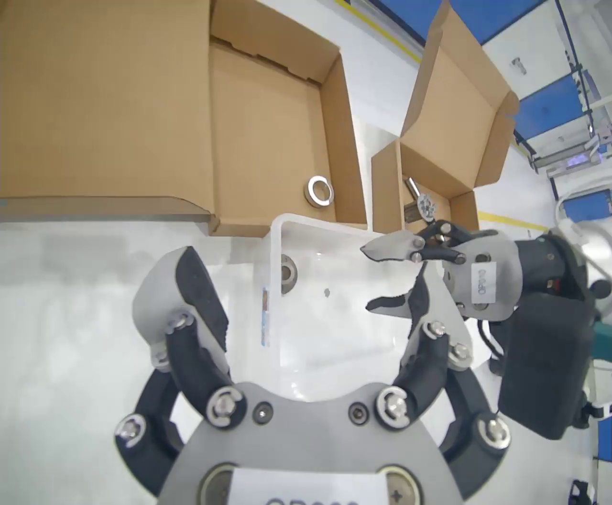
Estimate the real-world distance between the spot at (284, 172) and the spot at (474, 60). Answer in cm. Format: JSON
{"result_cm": 47.2}
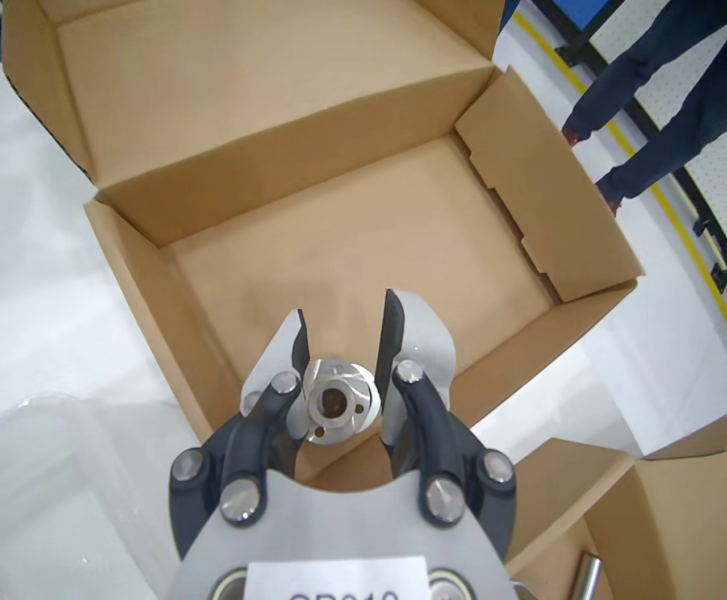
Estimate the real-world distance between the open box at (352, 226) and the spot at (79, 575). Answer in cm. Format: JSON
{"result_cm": 31.8}
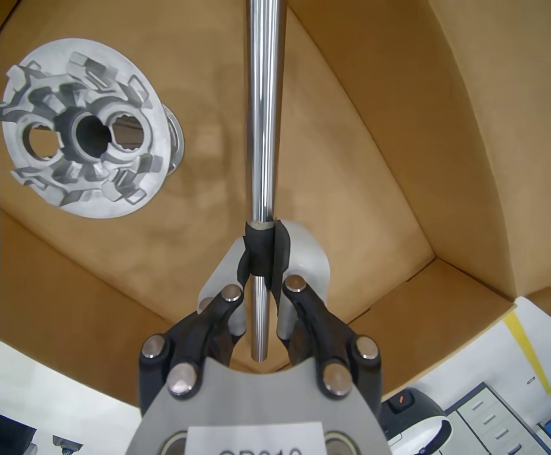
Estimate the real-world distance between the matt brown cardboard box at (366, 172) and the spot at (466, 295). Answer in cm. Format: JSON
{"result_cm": 11.1}
